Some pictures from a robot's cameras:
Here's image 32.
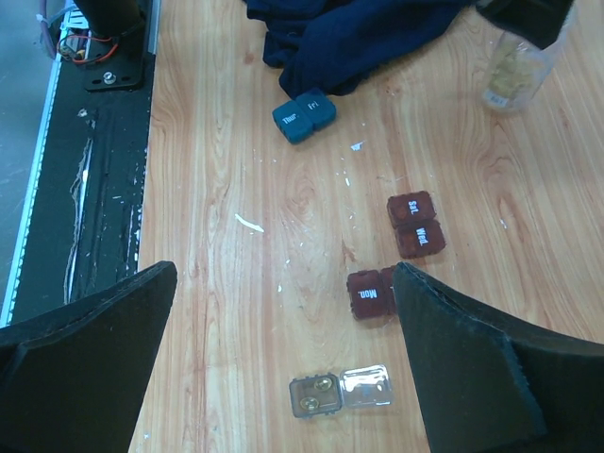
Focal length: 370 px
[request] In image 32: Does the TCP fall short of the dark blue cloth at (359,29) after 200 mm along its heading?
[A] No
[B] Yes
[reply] [B] Yes
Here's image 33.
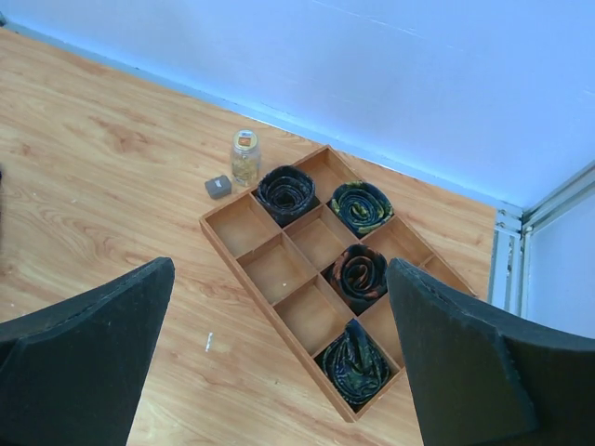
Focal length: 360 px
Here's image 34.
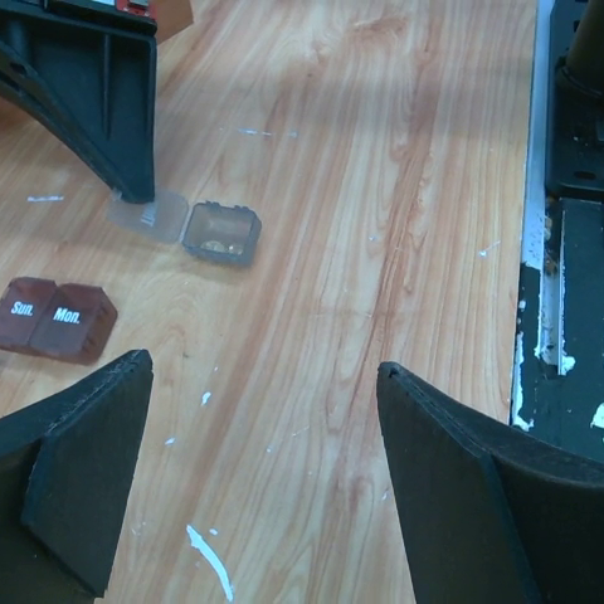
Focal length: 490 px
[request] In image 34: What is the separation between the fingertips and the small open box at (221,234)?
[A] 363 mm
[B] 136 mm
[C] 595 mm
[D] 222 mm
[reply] [B] 136 mm
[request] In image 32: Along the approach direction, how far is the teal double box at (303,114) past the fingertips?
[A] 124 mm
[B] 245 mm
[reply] [B] 245 mm
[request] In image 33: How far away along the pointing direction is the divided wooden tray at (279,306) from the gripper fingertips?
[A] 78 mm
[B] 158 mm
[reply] [B] 158 mm
